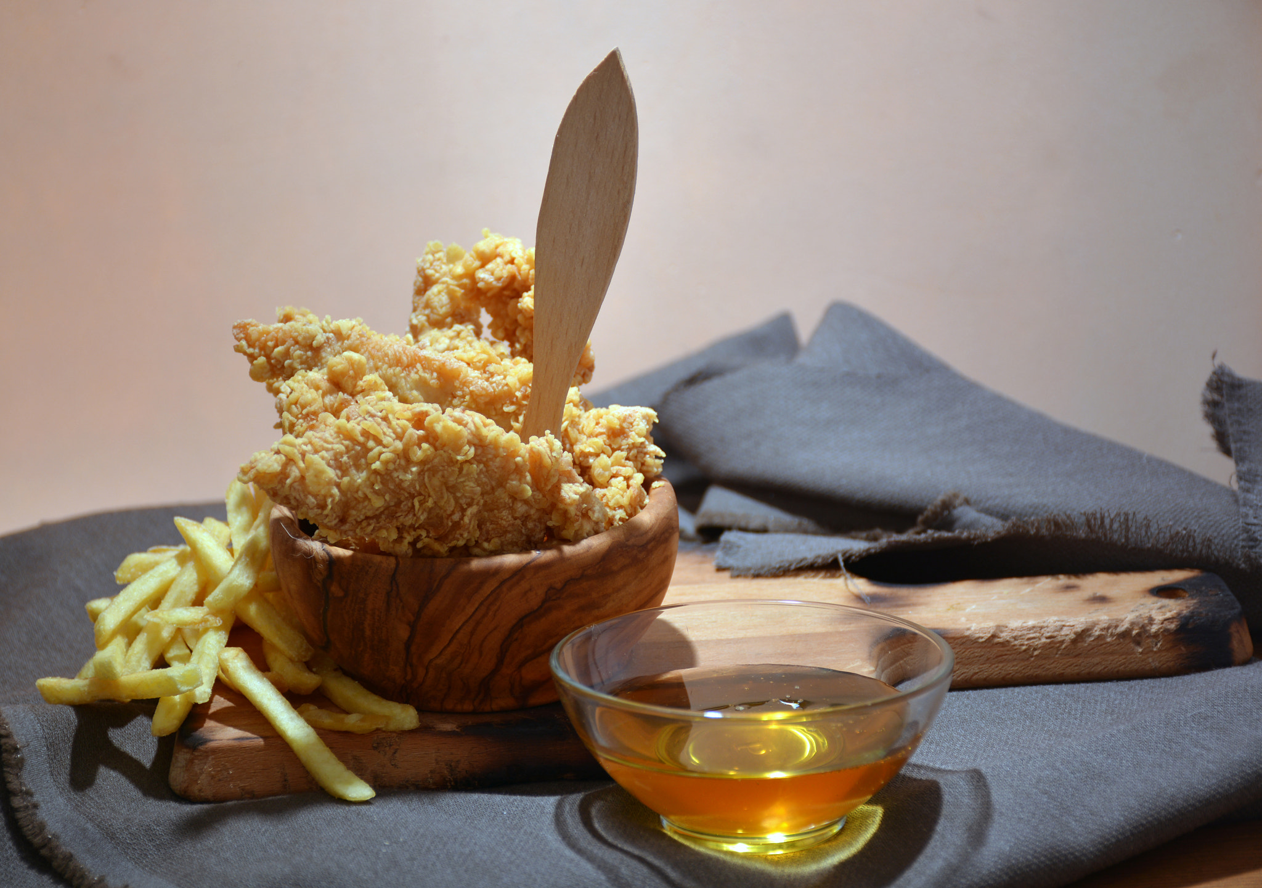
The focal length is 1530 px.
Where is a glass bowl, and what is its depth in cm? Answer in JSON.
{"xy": [751, 714], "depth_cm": 39.6}
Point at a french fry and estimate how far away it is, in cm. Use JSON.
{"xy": [121, 686], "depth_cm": 47.0}
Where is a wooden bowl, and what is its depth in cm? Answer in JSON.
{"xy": [469, 609], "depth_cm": 45.5}
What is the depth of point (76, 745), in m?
0.478
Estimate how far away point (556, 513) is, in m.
0.468
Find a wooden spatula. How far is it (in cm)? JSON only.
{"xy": [578, 231], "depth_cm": 47.6}
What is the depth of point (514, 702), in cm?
48.5
